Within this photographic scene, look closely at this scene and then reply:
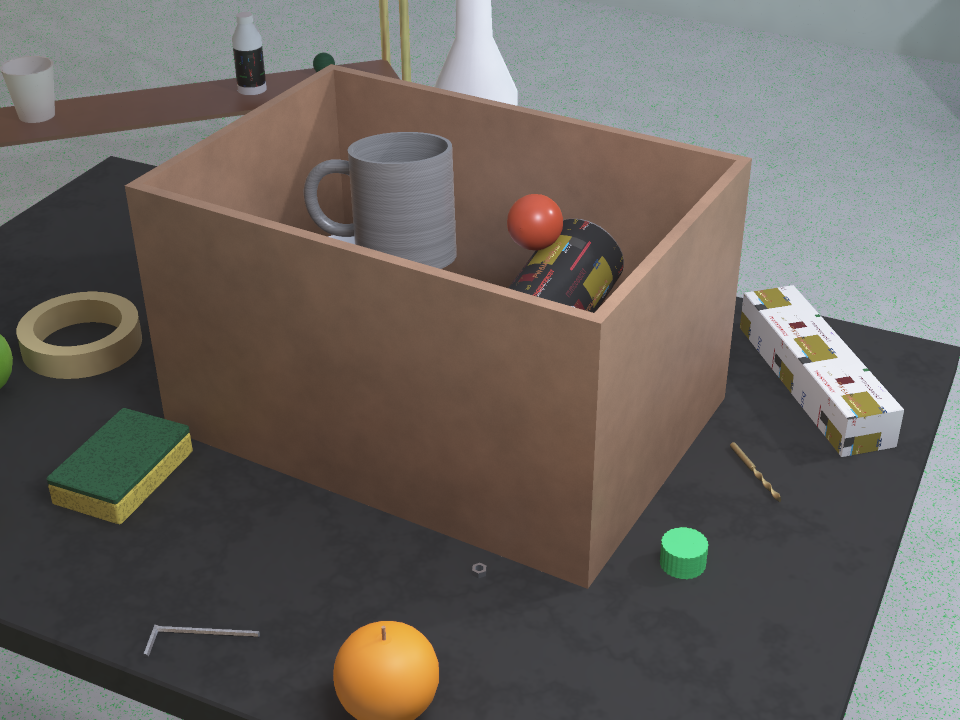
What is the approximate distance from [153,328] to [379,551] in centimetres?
25.1

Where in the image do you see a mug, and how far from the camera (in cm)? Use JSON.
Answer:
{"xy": [395, 196], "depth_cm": 97.0}

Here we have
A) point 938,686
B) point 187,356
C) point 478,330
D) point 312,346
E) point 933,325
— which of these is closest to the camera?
point 478,330

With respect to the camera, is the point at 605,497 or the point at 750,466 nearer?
the point at 605,497

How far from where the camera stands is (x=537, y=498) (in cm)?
93.6

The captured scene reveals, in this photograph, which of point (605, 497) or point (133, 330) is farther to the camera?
point (133, 330)

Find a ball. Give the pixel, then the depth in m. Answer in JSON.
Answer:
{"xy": [535, 222], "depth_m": 1.022}

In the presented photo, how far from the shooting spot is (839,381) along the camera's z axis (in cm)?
109.5

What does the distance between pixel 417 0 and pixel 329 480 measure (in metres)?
2.94

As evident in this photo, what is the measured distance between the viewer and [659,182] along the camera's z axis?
1059 millimetres

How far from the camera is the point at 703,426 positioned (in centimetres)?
110.8

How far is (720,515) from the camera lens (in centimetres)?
101.9

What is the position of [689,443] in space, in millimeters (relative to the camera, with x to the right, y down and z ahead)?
(166, 66, 1085)

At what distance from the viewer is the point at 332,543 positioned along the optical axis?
997 mm

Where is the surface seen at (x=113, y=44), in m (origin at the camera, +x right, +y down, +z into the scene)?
(-0.942, -0.811, 3.519)

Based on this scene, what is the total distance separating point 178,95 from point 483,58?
1539 mm

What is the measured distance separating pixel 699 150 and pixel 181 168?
15.31 inches

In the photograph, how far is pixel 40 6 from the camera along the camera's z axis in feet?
12.32

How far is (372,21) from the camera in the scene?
3641mm
